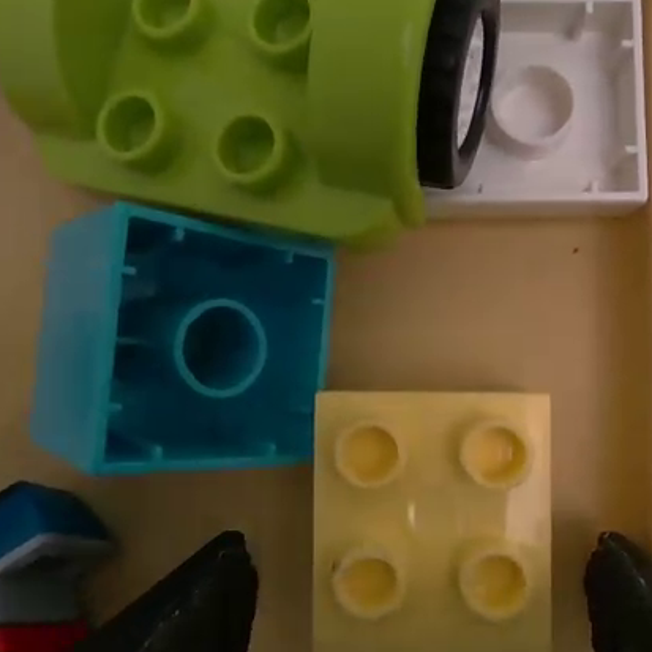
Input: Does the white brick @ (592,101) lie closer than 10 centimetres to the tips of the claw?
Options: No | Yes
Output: Yes
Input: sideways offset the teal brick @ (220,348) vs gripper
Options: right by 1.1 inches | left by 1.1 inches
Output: left by 1.1 inches
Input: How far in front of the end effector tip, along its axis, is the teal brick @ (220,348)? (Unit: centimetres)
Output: 0.8 centimetres
